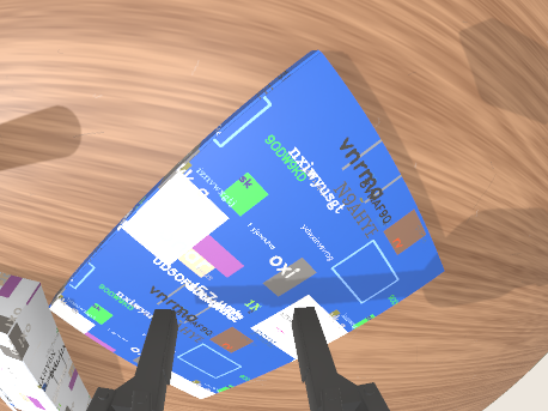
Q: How far does the camera sit from the box at (14,345)? A rough figure will do.
A: 11 cm
Q: Please compute the straight-line distance between the box at (14,345) and the point at (219,408). A rough figure will do.
A: 19 cm
Q: Checking: how far is the point at (54,126) from the book at (259,237)? A rough figure will do.
A: 11 cm
Q: Checking: how far is the point at (41,267) from the point at (42,182)? A rough figure will do.
A: 6 cm
Q: Not the pixel distance, the real one: how far is the point at (269,338) from the point at (196,402)? A rough figure will do.
A: 13 cm
Q: What is the depth value of the book at (259,237)? A rough figure will do.
A: 13 cm
Q: which is deeper the point at (512,369) or the point at (196,402)
A: the point at (512,369)
Q: Depth estimate for the point at (41,267), please. A rough figure will do.
A: 14 cm
